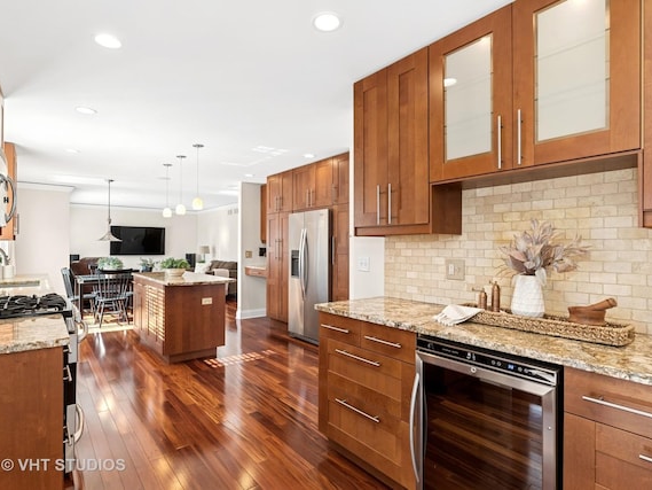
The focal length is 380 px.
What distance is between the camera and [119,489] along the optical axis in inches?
78.3

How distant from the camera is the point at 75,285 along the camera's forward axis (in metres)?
6.08

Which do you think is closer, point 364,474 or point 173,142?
point 364,474

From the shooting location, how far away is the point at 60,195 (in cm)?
717

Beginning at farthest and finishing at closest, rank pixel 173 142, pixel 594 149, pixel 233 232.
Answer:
pixel 233 232, pixel 173 142, pixel 594 149

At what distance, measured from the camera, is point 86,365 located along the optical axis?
4.01 metres

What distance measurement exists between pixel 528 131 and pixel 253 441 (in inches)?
93.6

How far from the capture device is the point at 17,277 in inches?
192

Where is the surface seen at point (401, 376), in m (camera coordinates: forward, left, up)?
(1.83, -0.36, -0.64)

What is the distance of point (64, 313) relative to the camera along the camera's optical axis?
2.17m

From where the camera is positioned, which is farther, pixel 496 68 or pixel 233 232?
pixel 233 232

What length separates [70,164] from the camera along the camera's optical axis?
548cm

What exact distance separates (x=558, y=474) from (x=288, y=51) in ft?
7.95

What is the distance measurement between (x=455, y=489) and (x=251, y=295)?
5.43 metres

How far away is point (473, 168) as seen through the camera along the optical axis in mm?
1964

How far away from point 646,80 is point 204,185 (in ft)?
22.6

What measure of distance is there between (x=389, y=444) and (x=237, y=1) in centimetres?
230

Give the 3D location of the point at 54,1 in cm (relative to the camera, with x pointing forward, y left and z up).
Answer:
(187, 132, 119)

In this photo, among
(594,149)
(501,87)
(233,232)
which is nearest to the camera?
(594,149)

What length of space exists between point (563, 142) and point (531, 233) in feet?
1.37

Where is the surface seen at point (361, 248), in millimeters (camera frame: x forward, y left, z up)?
(3049, -285, -27)

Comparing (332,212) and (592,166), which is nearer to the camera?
(592,166)

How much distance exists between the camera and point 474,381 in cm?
154
